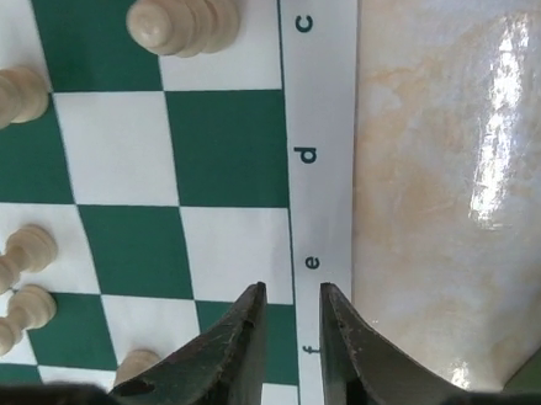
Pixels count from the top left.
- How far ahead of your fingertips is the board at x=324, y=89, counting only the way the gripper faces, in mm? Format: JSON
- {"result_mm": 40}
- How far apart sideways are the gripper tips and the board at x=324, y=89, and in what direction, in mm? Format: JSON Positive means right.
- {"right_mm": 9}
